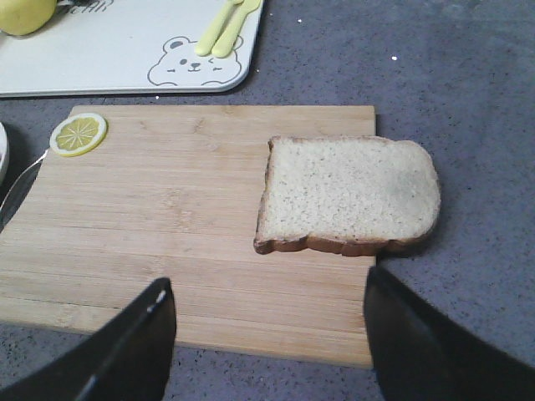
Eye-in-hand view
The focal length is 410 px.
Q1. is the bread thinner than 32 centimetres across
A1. Yep.

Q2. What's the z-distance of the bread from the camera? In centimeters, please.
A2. 32.4 centimetres.

